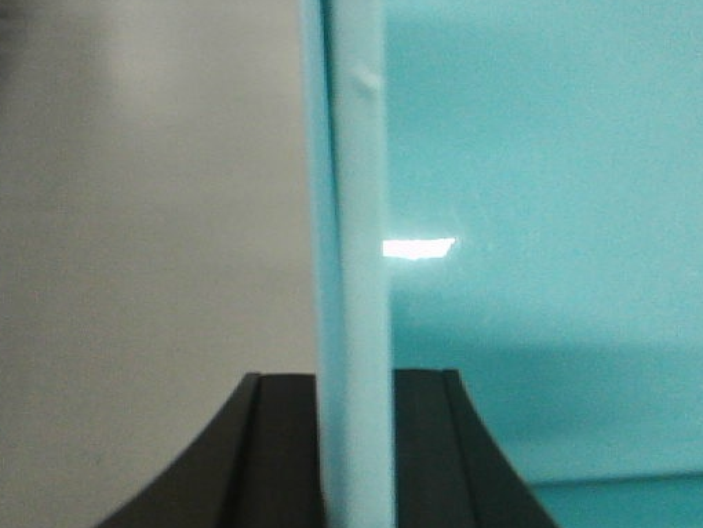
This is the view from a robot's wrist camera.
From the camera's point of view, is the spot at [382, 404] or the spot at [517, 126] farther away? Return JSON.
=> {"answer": "spot at [517, 126]"}
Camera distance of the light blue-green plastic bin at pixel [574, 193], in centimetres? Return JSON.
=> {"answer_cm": 22.0}
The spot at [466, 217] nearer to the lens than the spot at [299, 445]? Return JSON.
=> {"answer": false}
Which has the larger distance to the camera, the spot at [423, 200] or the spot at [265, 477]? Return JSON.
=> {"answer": "spot at [423, 200]"}
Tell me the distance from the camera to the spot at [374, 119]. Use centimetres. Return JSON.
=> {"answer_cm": 8.0}
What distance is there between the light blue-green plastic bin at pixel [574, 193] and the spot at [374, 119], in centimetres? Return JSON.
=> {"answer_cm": 15.6}
